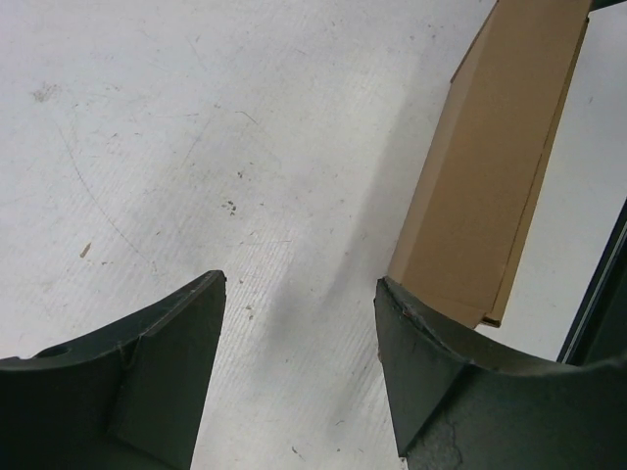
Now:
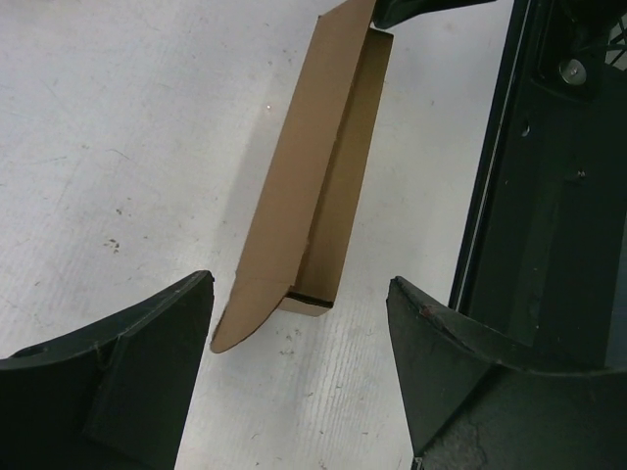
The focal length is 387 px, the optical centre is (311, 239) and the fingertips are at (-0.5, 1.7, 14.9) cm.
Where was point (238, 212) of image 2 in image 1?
[357, 194]
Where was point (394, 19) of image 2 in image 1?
[596, 6]
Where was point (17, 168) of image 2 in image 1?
[153, 120]
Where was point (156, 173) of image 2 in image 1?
[280, 141]
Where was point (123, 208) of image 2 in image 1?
[245, 171]
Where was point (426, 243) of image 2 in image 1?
[555, 258]
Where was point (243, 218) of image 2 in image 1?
[361, 201]
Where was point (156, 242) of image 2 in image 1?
[271, 210]
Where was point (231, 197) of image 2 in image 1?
[352, 176]
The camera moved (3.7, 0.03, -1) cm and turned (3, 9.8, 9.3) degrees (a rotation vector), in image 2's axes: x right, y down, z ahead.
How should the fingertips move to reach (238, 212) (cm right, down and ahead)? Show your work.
Same point in image 1: (357, 194)
Lens distortion: small
Without the rotation = (357, 194) rotated by (-3, -9.8, -9.3) degrees = (285, 213)
Shift in x = 285 − 238 = 47 px
Pixels from centre = 285 − 311 = -26 px
Depth = (focal length × move right − pixels from centre × move ahead) / shift = (387 × 3.7 − (-26) × (-1)) / 47 = (1431.9 − 26) / 47 = 1405.9 / 47 = 29.9 cm
Right of the camera = (x − centre x) × depth / focal length = (238 − 311) × 29.9 / 387 = -5.6 cm
Down from the camera = (y − centre y) × depth / focal length = (212 − 239) × 29.9 / 387 = -2.1 cm
Offset = (right, down, depth) − fingertips = (-5.6, -2.1, 29.9) − (-0.5, 1.7, 14.9) = (-5.1, -3.8, 15.0) cm
Between the fingers? no
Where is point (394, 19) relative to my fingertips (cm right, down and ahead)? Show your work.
Same point in image 1: (596, 6)
Lens distortion: small
Without the rotation = (596, 6) rotated by (-3, -9.8, -9.3) degrees = (465, 20)
Shift in x = 465 − 394 = 71 px
Pixels from centre = 465 − 311 = 154 px
Depth = (focal length × move right − pixels from centre × move ahead) / shift = (387 × 3.7 − 154 × (-1)) / 71 = (1431.9 − (-154)) / 71 = 1585.9 / 71 = 22.3 cm
Right of the camera ≈ 4.8 cm
Down from the camera ≈ -12.9 cm
Offset = (right, down, depth) − fingertips = (4.8, -12.9, 22.3) − (-0.5, 1.7, 14.9) = (5.3, -14.6, 7.4) cm
Between the fingers? no
